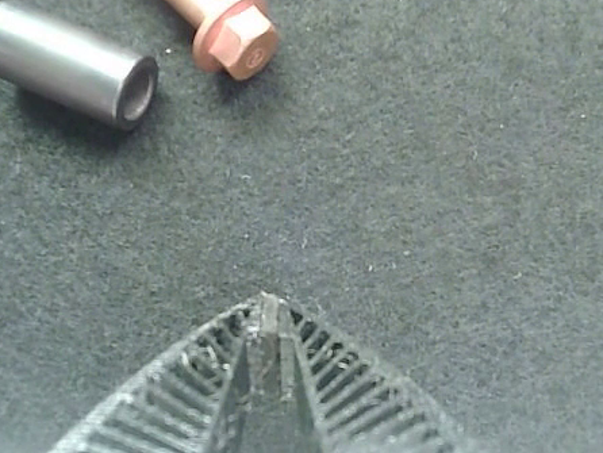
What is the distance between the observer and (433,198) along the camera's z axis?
14.2 cm

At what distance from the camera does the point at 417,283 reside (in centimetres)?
14.1

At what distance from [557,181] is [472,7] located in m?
0.047

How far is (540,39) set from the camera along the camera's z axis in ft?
0.483

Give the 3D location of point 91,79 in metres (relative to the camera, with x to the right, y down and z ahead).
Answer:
(-0.046, -0.032, 0.134)

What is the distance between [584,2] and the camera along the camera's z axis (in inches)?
5.82

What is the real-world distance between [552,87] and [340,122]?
0.168ft

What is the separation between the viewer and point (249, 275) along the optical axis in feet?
0.466

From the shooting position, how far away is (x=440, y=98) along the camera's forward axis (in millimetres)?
145

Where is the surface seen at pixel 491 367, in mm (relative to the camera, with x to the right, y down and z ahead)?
(43, 32, 140)

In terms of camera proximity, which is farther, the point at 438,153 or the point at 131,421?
the point at 438,153

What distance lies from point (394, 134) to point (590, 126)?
46mm

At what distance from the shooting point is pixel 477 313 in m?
0.141

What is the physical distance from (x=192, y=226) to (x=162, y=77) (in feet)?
0.121

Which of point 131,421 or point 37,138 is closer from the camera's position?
point 131,421

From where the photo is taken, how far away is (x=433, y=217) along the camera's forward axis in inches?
5.56

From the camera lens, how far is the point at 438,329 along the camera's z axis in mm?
141

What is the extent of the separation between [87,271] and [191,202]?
2.9 cm

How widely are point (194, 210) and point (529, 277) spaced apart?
79mm

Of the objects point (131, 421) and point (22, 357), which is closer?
point (131, 421)

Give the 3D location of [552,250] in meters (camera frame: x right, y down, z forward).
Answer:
(0.058, 0.006, 0.142)
